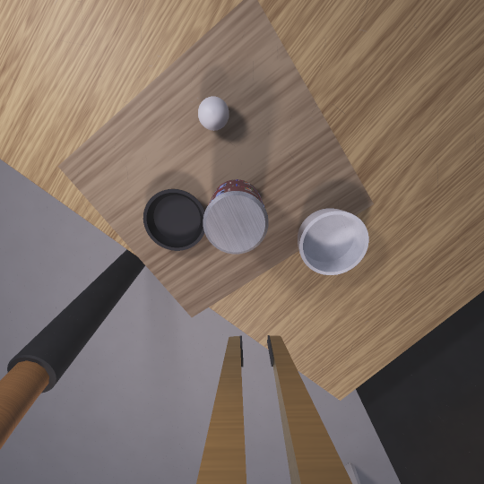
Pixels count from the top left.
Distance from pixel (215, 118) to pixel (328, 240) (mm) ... 239 millimeters
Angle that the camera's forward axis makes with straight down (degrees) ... 19 deg
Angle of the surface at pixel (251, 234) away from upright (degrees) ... 90 deg
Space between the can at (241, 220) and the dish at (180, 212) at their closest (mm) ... 8 millimeters
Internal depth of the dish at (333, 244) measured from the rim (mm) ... 30 millimeters
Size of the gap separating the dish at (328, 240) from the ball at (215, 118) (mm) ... 172 millimeters
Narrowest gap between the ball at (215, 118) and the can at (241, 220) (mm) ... 68 millimeters
